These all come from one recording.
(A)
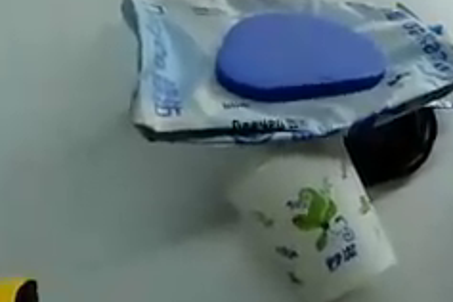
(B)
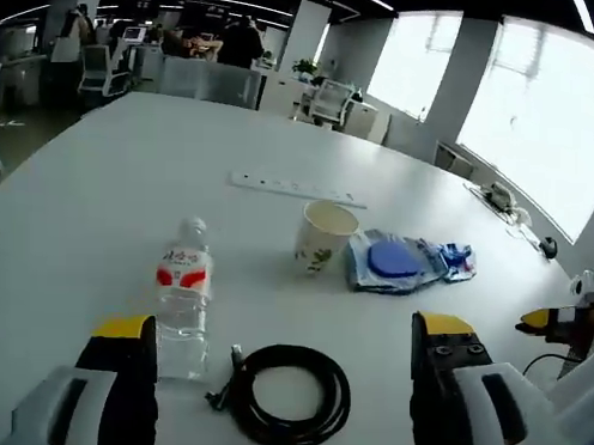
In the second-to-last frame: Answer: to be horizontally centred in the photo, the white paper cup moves left.
